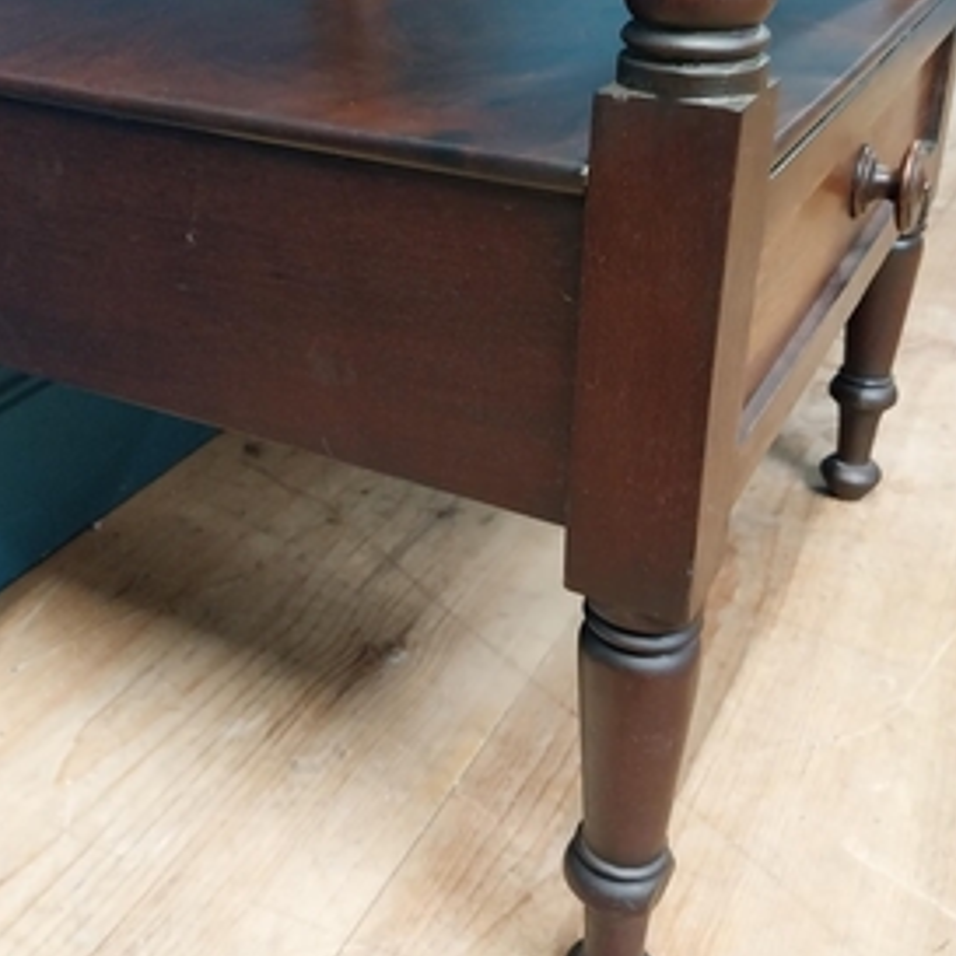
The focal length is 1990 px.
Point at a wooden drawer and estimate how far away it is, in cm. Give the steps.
Position in the image: (831, 222)
Edges: (744, 439), (954, 15)
Size in the image = sqrt((954 - 744)^2 + (439 - 15)^2) = 473 px
Actual size ≈ 20.7 cm
Depth = focal length * actual size / size in the image = 1990 * 20.7 / 473 = 87.1 cm
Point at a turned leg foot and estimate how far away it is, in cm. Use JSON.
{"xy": [625, 810], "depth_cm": 80.8}
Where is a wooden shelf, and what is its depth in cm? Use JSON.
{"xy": [383, 33], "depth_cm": 89.0}
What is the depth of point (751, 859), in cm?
93.5
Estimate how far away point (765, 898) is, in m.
0.913
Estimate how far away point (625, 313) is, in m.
0.716
